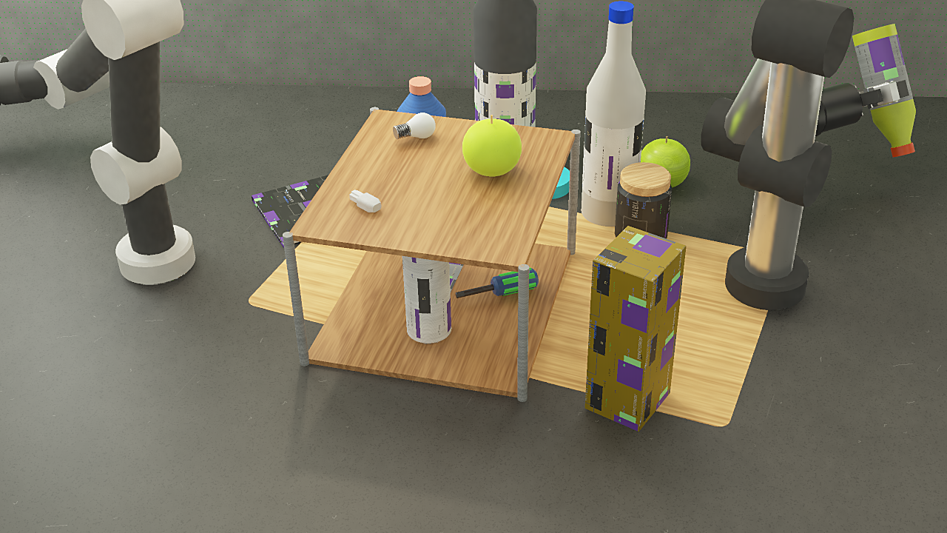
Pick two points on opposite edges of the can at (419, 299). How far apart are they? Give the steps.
Actual size: about 5.2 cm
Opposite edges: (404, 300), (449, 299)
Size in pixels = sqrt((449 - 404)^2 + (300 - 299)^2) = 45 px
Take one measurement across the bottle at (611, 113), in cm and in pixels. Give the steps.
Actual size: about 7.5 cm
Opposite edges: (586, 111), (644, 116)
Size in pixels = sqrt((644 - 586)^2 + (116 - 111)^2) = 58 px
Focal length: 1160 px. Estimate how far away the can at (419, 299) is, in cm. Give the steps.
Distance from the camera = focal length * actual size / size in pixels = 1160 * 5.2 / 45 = 134.0 cm
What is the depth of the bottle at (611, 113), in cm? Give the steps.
Distance from the camera = focal length * actual size / size in pixels = 1160 * 7.5 / 58 = 150.0 cm
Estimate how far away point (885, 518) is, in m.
1.14
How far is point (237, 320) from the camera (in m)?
1.42
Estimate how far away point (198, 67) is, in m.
1.95
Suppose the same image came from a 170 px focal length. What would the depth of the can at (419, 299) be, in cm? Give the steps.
Distance from the camera = focal length * actual size / size in pixels = 170 * 5.2 / 45 = 19.6 cm
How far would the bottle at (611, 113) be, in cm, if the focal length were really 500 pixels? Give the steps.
Distance from the camera = focal length * actual size / size in pixels = 500 * 7.5 / 58 = 64.7 cm
